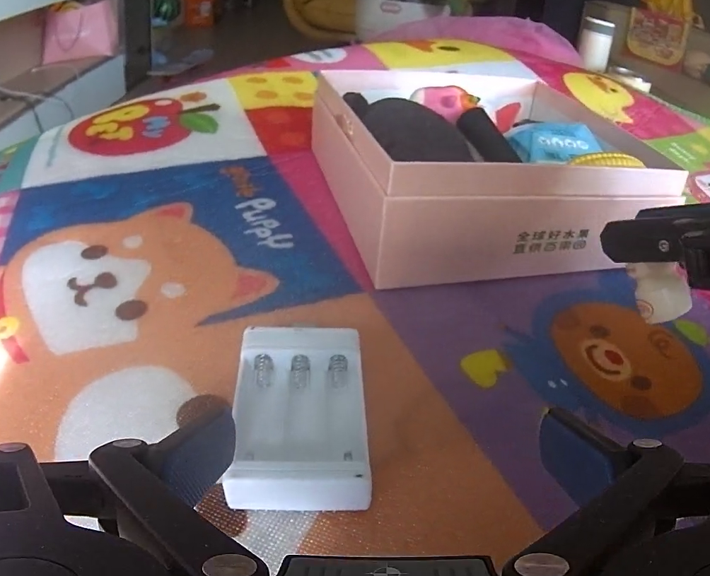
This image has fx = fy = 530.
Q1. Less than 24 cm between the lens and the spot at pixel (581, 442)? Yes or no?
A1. yes

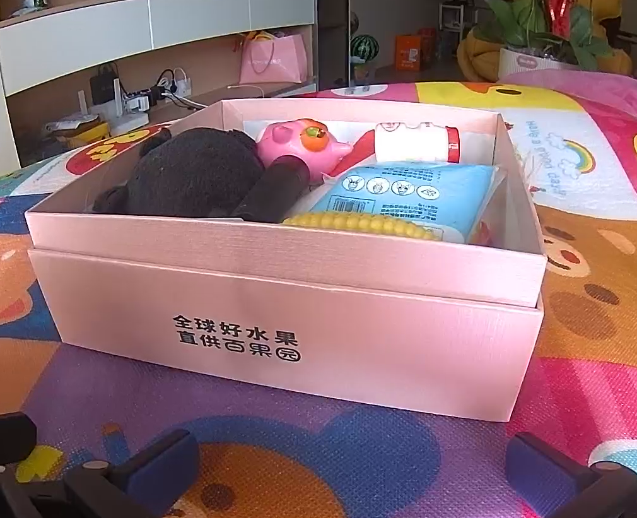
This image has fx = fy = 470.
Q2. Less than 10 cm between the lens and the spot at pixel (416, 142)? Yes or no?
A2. no

